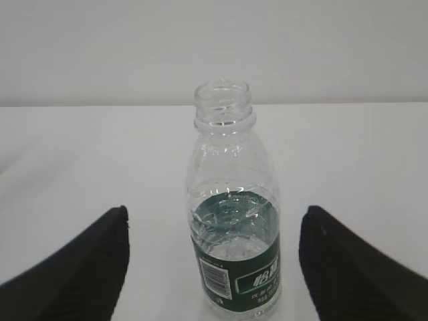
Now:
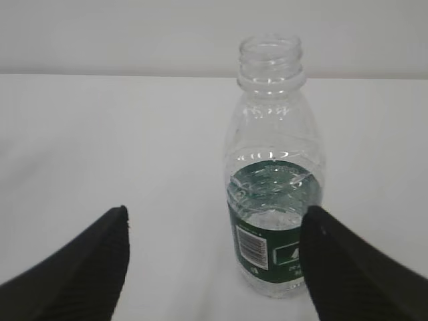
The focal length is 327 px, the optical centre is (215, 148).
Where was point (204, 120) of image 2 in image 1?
[170, 151]
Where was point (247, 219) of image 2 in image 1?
[210, 252]
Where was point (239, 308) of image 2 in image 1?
out of view
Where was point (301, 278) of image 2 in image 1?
[266, 304]
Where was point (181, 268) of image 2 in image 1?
[149, 303]
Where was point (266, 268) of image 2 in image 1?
[230, 298]
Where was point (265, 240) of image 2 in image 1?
[226, 271]
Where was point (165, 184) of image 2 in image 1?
[132, 218]
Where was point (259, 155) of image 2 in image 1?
[217, 191]
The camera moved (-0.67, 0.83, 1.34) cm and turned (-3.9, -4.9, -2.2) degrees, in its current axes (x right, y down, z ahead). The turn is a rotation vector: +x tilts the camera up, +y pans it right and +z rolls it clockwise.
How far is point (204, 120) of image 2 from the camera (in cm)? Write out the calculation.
Match in image 1: (170, 151)
Lens distortion: small
With the camera's turn undone = (170, 151) rotated by (3.9, 4.9, 2.2) degrees = (199, 128)
Shift in y = 128 − 120 = 8 px, too small to triangulate
Depth by eye ≈ 43.2 cm
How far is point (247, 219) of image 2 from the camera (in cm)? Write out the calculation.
Match in image 1: (210, 252)
Lens distortion: small
With the camera's turn undone = (210, 252) rotated by (3.9, 4.9, 2.2) degrees = (234, 228)
Shift in x = 234 − 247 = -13 px
Pixels from centre = 234 − 215 = 19 px
Depth = (focal length × move right − pixels from centre × move ahead) ÷ shift = (327 × (-0.67) − 19 × 1.34) ÷ (-13) = (-219.09 − 25.46) ÷ (-13) = -244.55 ÷ (-13) = 18.8 cm
